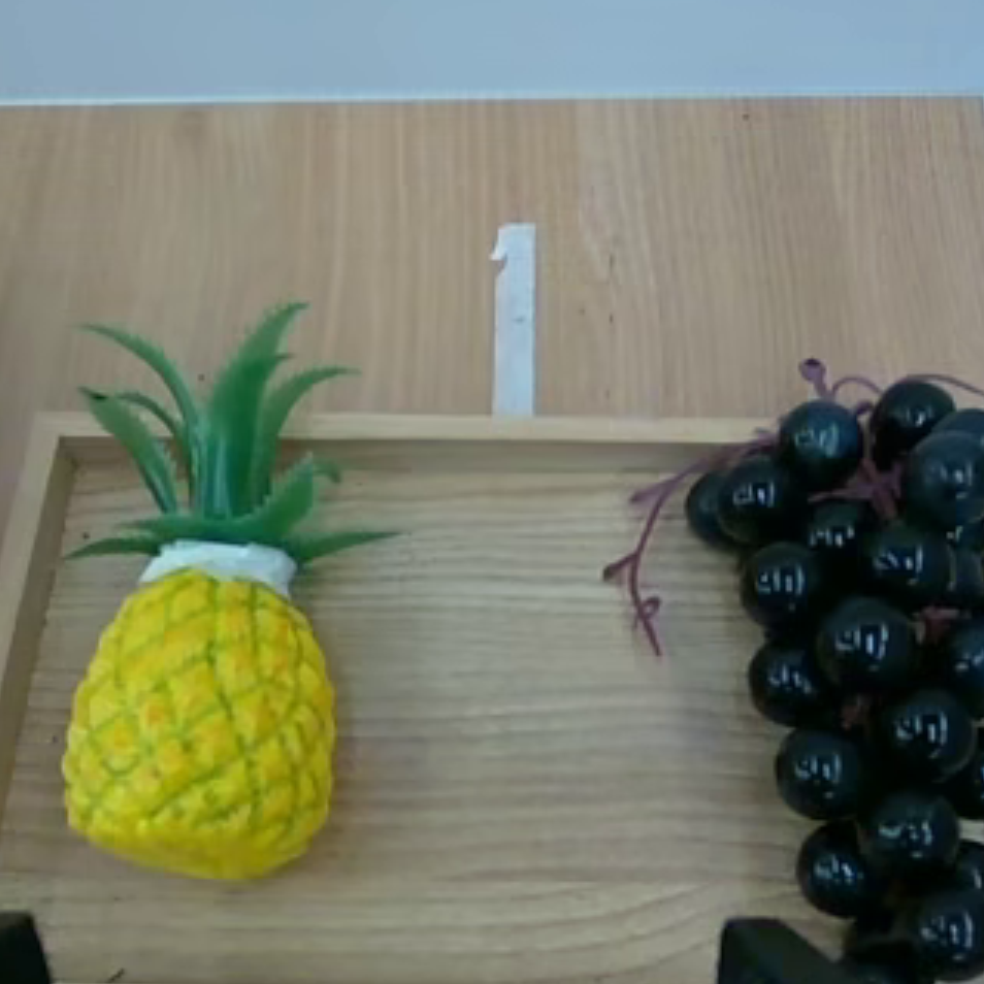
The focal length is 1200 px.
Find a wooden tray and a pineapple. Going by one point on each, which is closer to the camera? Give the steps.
Wooden tray: pixel (555, 815), depth ≈ 29.1 cm
Pineapple: pixel (196, 753), depth ≈ 24.0 cm
Comparison: 24.0 < 29.1
Answer: pineapple
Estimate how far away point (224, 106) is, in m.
0.411
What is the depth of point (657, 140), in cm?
39.9
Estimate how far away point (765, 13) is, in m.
0.380
